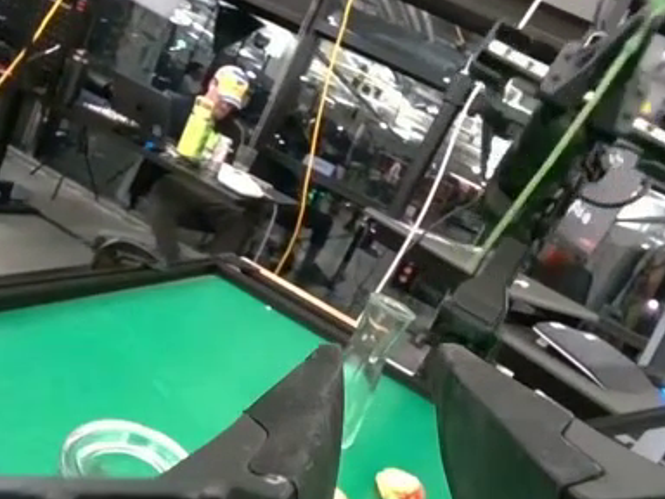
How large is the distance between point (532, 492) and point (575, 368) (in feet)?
3.777

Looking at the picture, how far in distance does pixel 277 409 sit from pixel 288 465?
0.012m

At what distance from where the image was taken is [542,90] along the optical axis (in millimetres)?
420

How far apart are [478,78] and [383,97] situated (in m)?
3.384

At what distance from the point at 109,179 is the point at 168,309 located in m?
3.397

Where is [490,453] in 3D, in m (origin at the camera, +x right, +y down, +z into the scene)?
(0.021, 0.027, 0.073)

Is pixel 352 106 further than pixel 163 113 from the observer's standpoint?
Yes

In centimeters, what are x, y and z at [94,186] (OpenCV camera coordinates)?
(-160.8, -42.2, 377.4)

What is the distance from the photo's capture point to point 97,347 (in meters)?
0.489

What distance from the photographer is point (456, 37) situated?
11.788 feet

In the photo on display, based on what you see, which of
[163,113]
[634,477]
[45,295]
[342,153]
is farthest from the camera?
[342,153]

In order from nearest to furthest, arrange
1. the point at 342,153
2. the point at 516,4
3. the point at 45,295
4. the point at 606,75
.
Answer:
the point at 606,75, the point at 45,295, the point at 516,4, the point at 342,153

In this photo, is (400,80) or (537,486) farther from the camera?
(400,80)

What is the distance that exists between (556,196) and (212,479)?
52.6 centimetres

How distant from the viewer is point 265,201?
230.9 centimetres

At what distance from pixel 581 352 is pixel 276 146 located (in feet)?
9.045

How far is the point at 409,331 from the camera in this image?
91.7 cm

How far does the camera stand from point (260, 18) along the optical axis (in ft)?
12.092

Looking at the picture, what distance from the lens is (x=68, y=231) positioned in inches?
123.98

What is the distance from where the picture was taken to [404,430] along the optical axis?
629 millimetres

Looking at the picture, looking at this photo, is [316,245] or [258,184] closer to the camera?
[258,184]

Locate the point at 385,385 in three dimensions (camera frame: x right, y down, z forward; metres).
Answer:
(0.068, 0.179, 0.730)

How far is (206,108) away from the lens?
239.8 centimetres
